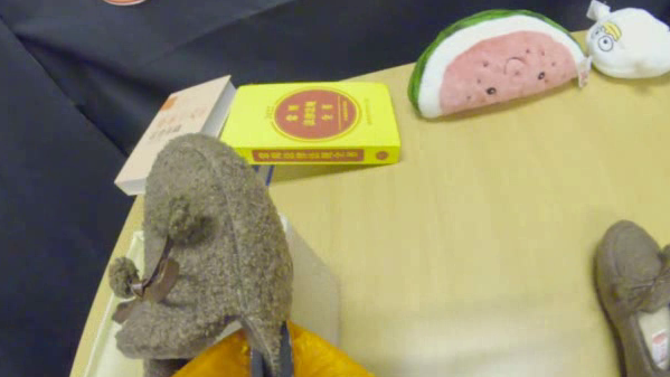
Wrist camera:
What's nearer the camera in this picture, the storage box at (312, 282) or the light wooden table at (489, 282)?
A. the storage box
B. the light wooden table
A. the storage box
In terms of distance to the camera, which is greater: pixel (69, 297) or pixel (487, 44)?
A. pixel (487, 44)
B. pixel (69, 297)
B. pixel (69, 297)
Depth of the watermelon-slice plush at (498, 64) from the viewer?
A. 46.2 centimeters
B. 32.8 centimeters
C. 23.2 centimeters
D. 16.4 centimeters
A. 46.2 centimeters
